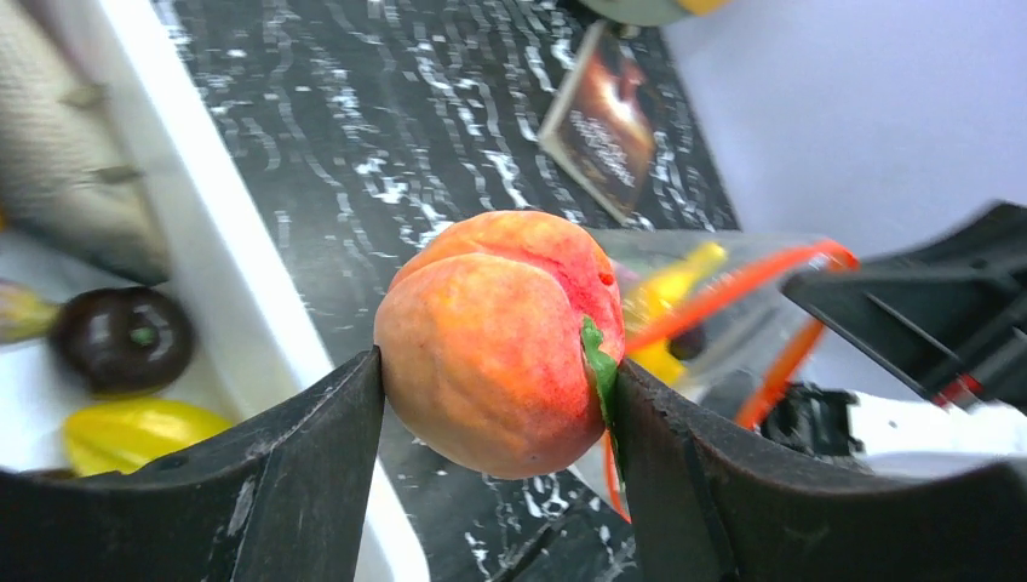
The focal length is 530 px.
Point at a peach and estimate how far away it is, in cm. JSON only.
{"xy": [493, 296], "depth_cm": 12.2}
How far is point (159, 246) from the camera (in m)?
0.27
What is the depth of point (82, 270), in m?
0.29
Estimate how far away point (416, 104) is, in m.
0.46
